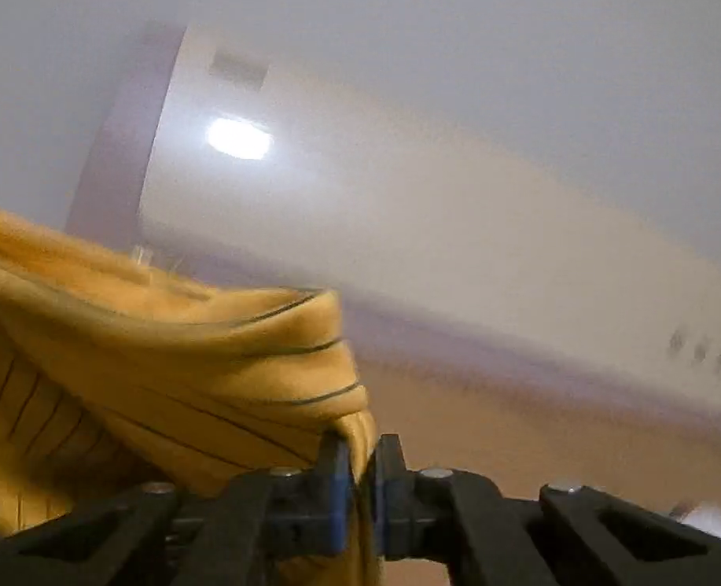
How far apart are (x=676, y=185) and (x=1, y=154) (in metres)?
1.675

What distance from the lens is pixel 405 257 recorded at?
1.171 metres

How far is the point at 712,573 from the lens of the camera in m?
0.055

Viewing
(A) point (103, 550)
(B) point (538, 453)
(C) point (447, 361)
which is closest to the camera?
(A) point (103, 550)

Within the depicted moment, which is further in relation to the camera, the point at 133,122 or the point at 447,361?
the point at 447,361

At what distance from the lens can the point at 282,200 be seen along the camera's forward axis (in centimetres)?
108.7

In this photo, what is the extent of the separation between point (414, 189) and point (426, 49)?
33.1 cm

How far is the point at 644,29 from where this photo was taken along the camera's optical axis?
1364 mm

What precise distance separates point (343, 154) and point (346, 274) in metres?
0.236

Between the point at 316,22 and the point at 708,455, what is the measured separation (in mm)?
1362

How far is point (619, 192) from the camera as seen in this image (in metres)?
1.400

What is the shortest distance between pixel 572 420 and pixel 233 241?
0.739 meters

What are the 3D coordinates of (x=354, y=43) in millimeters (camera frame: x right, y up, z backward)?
(-12, 529, -1167)

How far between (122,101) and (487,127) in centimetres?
78.6

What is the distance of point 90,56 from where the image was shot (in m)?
1.026

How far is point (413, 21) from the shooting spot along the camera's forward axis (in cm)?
119.3

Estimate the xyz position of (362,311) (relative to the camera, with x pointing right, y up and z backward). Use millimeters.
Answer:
(3, -35, -1140)

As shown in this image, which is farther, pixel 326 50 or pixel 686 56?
pixel 686 56

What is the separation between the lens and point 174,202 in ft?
3.351

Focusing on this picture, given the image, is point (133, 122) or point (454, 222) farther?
point (454, 222)

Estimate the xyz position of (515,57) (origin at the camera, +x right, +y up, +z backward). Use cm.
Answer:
(36.4, 55.8, -127.2)

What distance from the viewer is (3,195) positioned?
1.020 metres

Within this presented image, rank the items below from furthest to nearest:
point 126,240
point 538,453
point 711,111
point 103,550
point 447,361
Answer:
point 711,111 → point 447,361 → point 126,240 → point 538,453 → point 103,550
